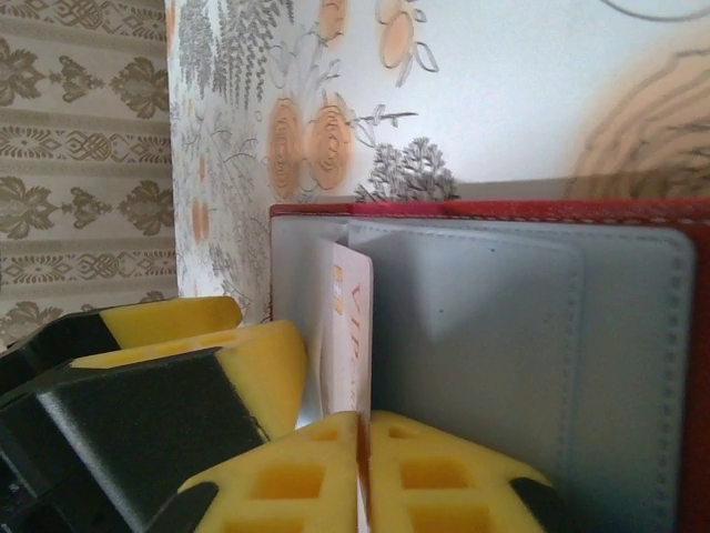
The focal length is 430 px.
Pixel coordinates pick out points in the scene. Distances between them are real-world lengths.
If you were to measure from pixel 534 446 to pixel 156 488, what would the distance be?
0.082 metres

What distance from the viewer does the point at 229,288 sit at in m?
0.270

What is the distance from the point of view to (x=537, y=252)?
66 mm

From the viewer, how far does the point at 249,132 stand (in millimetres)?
211

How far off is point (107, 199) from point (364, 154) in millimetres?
502

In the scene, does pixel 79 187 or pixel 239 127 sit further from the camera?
pixel 79 187

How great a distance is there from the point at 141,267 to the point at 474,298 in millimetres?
557

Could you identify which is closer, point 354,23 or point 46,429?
point 46,429

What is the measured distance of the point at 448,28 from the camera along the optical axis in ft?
0.284

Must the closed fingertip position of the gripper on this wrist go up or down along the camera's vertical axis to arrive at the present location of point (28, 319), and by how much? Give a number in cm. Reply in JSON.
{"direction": "down", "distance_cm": 2.6}

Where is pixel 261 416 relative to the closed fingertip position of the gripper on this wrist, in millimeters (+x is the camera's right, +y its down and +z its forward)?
(-26, 3, 17)

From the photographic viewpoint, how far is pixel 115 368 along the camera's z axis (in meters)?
0.096

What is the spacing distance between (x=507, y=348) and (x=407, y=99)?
60 millimetres

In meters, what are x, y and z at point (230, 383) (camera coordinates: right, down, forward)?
(-0.031, 0.029, 0.106)

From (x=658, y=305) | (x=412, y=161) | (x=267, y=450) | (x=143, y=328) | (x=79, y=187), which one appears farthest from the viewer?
(x=79, y=187)

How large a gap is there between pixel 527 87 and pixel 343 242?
63mm

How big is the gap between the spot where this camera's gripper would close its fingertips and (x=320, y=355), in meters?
0.044

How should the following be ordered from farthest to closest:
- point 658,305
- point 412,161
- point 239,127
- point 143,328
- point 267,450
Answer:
point 239,127
point 143,328
point 412,161
point 267,450
point 658,305

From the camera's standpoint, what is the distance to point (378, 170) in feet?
0.370

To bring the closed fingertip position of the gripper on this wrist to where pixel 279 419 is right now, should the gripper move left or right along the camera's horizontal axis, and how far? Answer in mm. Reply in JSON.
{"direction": "left", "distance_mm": 22}

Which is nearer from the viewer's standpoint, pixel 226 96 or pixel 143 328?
pixel 143 328

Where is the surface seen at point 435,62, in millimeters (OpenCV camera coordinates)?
(16, -43, 91)

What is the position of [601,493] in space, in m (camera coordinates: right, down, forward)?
(0.034, 0.032, 0.060)

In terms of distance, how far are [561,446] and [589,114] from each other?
0.163ft

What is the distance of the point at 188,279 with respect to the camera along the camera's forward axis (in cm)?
42.2

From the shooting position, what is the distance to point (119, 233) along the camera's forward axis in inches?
20.83

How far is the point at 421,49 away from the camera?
0.095 m
